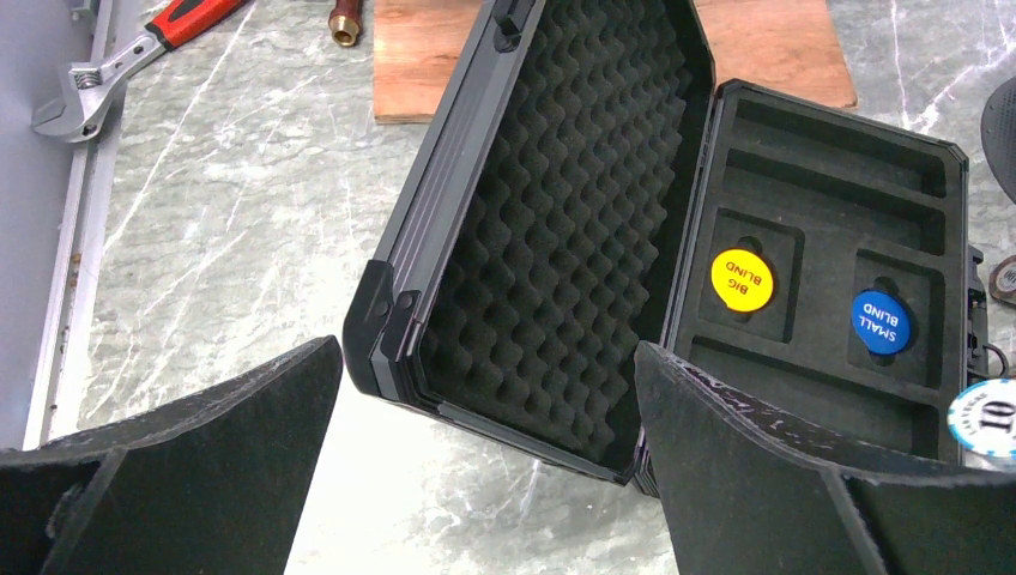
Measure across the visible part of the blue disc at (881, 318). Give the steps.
True size ≈ 4.8 cm
Endpoints: (881, 292), (881, 355)
Size in pixels = 355 − 292 = 63 px
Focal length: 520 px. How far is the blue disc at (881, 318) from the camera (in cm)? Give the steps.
Distance = focal length × true size / size in pixels = 520 × 4.8 / 63 = 39.6 cm
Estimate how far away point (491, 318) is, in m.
0.242
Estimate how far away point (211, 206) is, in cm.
41.2
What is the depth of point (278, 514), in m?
0.110
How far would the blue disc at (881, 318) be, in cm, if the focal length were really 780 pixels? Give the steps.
Distance = focal length × true size / size in pixels = 780 × 4.8 / 63 = 59.4 cm
